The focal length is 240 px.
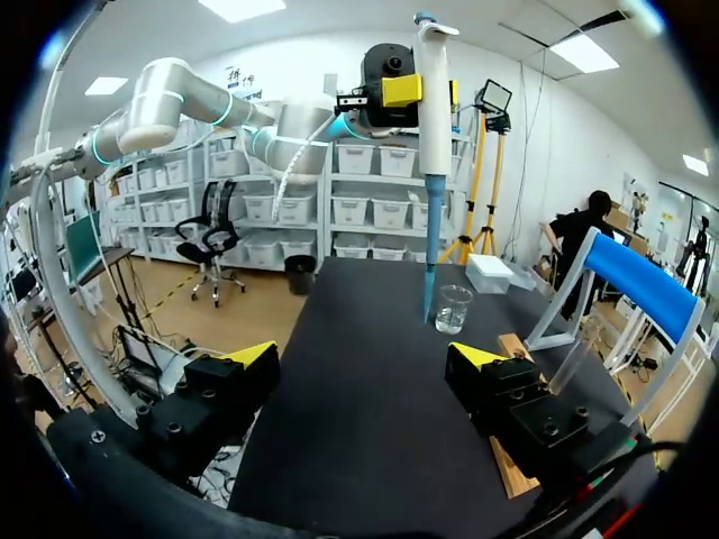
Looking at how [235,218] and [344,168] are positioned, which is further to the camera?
[235,218]

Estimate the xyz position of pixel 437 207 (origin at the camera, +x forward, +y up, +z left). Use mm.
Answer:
(183, 45, -59)

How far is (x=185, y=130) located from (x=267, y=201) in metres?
1.270

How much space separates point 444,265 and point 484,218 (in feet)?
6.195

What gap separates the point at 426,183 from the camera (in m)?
0.178

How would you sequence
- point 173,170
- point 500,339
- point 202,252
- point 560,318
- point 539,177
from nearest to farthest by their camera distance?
point 500,339
point 560,318
point 202,252
point 173,170
point 539,177

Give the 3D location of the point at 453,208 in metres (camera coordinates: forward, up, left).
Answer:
(2.175, 0.532, -0.872)

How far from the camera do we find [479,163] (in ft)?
5.016

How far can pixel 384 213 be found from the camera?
1.824 meters

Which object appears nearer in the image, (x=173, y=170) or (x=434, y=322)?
(x=434, y=322)

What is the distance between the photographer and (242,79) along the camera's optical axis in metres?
1.788

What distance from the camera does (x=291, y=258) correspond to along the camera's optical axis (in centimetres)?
194.3

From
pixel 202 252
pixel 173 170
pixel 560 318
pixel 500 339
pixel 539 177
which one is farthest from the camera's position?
pixel 539 177

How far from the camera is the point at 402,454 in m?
0.220

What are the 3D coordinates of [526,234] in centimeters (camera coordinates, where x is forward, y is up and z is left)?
(232.6, 33.6, -192.0)

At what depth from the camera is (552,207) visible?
217.8cm

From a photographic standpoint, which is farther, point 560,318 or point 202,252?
point 202,252

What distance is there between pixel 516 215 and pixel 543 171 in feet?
2.225

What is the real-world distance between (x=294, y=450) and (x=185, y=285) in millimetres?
2327

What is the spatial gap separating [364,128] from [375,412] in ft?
1.345

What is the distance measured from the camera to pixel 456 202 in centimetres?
214.8

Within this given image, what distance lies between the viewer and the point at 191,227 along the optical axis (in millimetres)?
1937

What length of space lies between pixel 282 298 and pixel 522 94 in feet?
10.711
